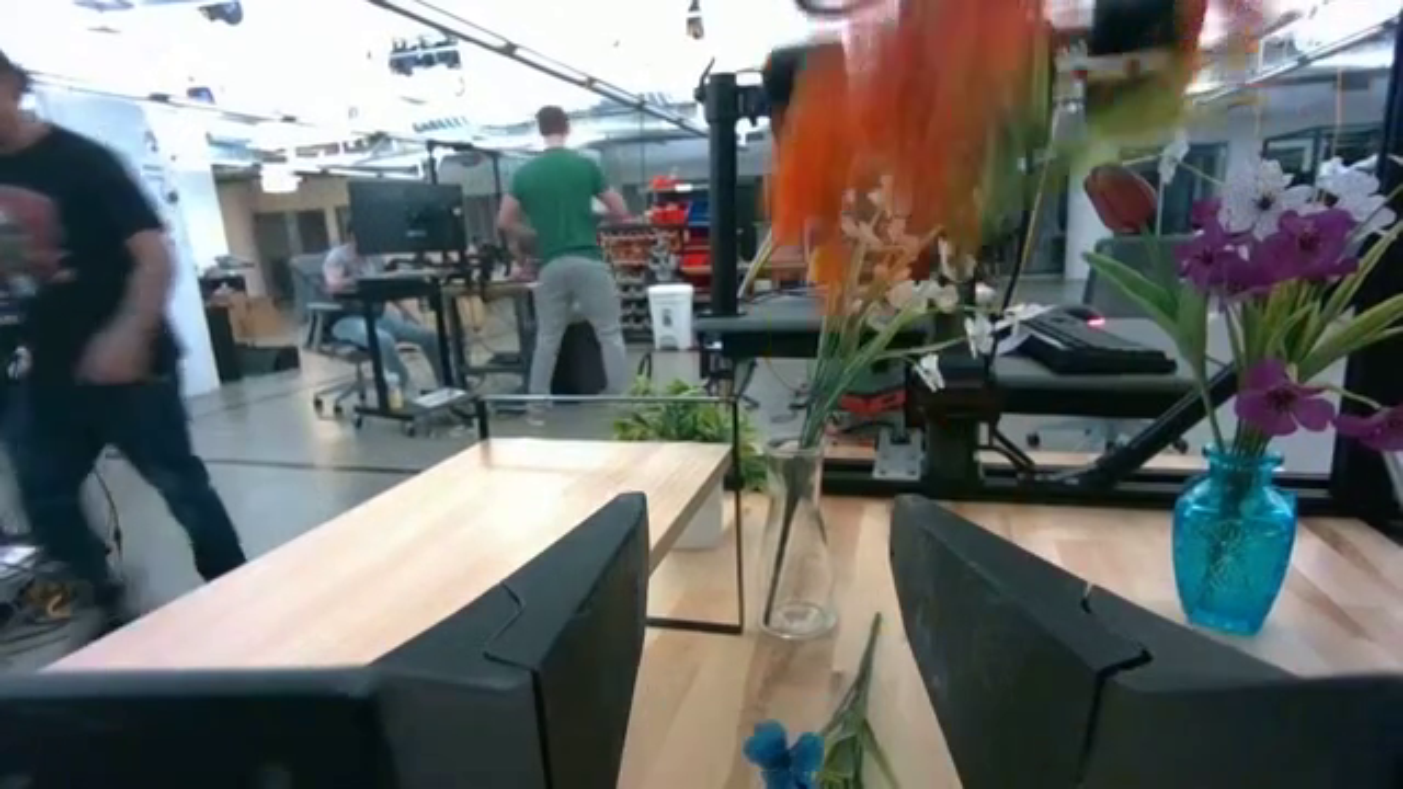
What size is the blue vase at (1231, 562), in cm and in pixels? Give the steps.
Actual size ~ 12.9 cm
Edge pixels: (1227, 629), (1239, 454)
Apparent size = sqrt((1239 - 1227)**2 + (629 - 454)**2) = 175 px
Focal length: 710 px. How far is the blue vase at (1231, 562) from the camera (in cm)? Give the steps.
Distance = focal length * actual size / apparent size = 710 * 12.9 / 175 = 52.3 cm
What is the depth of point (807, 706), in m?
0.437
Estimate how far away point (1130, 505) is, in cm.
73.9
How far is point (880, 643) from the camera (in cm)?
49.7
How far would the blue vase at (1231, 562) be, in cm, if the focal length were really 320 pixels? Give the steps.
Distance = focal length * actual size / apparent size = 320 * 12.9 / 175 = 23.6 cm
